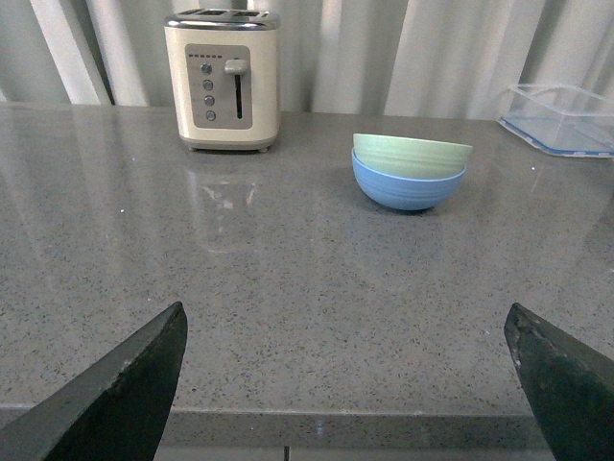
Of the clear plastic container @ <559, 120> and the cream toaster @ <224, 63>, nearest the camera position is the cream toaster.
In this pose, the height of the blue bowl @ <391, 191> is 0.051 m.
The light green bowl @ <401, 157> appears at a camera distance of 0.461 m.
